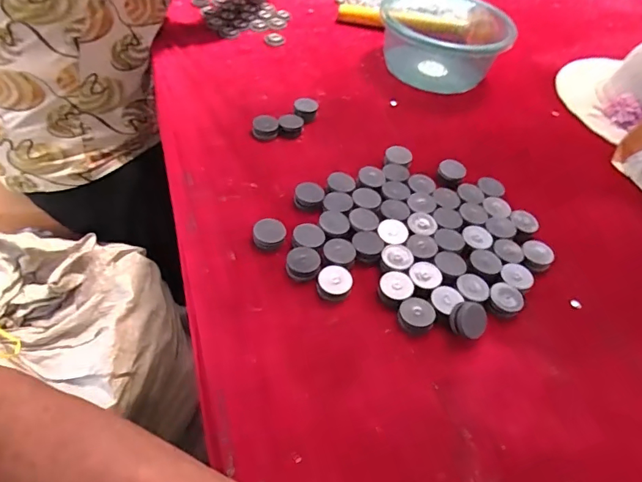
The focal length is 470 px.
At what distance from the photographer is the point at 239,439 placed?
14.21 inches

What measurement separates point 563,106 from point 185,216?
0.62 metres

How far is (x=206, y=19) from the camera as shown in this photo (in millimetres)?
781

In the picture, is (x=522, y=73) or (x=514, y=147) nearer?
(x=514, y=147)

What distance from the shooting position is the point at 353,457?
363 mm

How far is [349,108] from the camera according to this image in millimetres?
681

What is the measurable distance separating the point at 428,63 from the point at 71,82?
0.55 meters

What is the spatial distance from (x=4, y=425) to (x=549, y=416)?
0.42 metres

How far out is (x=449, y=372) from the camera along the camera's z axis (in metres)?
0.42

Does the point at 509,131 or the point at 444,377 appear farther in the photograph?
the point at 509,131

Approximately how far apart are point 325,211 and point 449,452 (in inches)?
10.46

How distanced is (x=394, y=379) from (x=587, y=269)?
293mm

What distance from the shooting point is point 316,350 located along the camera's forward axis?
0.42m

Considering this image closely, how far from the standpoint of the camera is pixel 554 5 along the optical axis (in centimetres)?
106.0

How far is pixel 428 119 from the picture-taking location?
0.70 metres

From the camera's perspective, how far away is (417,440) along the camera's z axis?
37.8 centimetres

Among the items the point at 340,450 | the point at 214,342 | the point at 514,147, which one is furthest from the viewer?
the point at 514,147

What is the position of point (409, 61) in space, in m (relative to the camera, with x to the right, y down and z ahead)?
(0.146, -0.295, 0.767)

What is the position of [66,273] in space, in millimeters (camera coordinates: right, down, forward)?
(-382, 49, 700)

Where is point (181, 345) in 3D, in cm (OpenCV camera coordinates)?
(-25.5, 19.1, 85.4)

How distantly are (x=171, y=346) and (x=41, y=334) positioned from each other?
194 millimetres

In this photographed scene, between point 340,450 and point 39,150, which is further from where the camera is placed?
point 39,150

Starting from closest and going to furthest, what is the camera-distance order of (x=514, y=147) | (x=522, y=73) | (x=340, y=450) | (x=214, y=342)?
(x=340, y=450) → (x=214, y=342) → (x=514, y=147) → (x=522, y=73)
